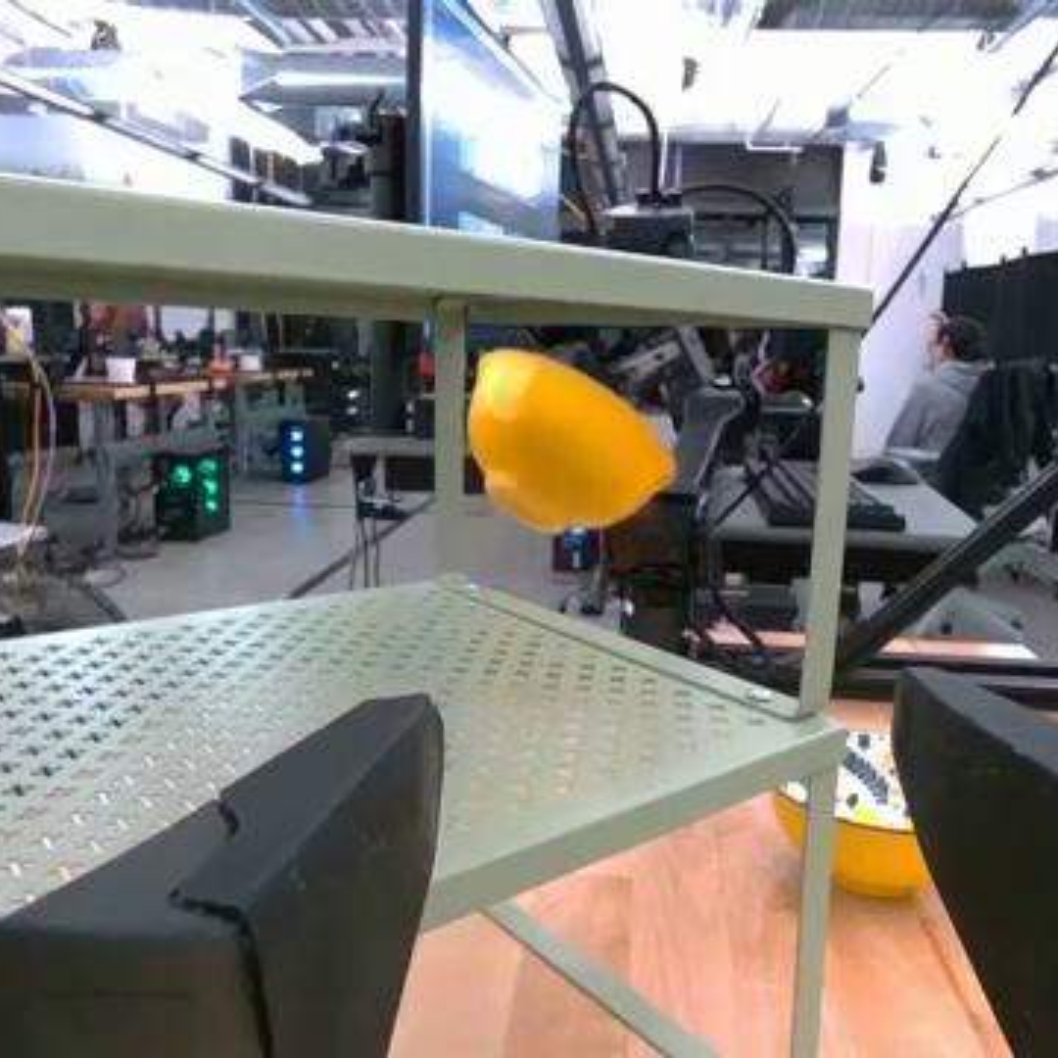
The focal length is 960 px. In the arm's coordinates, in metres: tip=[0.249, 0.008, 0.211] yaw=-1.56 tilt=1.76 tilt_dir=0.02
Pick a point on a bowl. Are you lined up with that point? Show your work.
Bowl: at (880, 868)
Going straight down, the gripper lands: below the picture
Offset right in the picture ≈ 0.145 m
Offset up in the picture ≈ 0.324 m
Picture right, in the arm's axes = (cos(yaw), sin(yaw)) = (cos(-1.56), sin(-1.56)) = (0.011, -1.000)
Picture up, in the arm's axes = (-sin(yaw), cos(yaw)) = (1.000, 0.011)
Move = offset right × picture right + offset up × picture up = 0.145 × (0.011, -1.000) + 0.324 × (1.000, 0.011) = (0.326, -0.141) m
New position = tip + move = (0.249, 0.008) + (0.326, -0.141) = (0.575, -0.133) m
Length of the move = √(0.326² + (-0.141)²) = 0.355 m
Lined up (within 0.02 m)? 0.355 ≥ 0.02, so no
